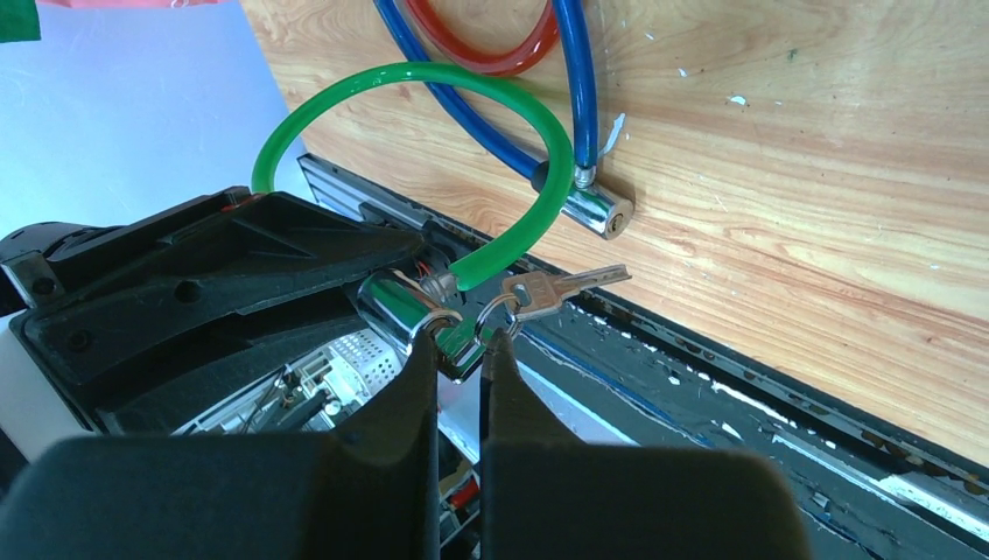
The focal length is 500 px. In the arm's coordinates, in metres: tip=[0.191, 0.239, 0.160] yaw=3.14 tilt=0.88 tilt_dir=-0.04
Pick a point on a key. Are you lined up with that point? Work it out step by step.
Key: pixel (540, 288)
Going straight down, the gripper lands at: (530, 302)
Offset right in the image ~ 0.003 m
Offset up in the image ~ 0.008 m
Image right, in the arm's axes = (cos(yaw), sin(yaw)) = (cos(3.14), sin(3.14)) = (-1.000, 0.002)
Image up, in the arm's axes = (-sin(yaw), cos(yaw)) = (-0.002, -1.000)
Move = offset right * image right + offset up * image up = 0.003 * (-1.000, 0.002) + 0.008 * (-0.002, -1.000) = (-0.003, -0.008) m
Goal = tip + move = (0.191, 0.239) + (-0.003, -0.008) = (0.188, 0.231) m
Distance to move = sqrt((-0.003)**2 + (-0.008)**2) = 0.009 m
Lined up (within 0.02 m)? 0.009 < 0.02, so yes
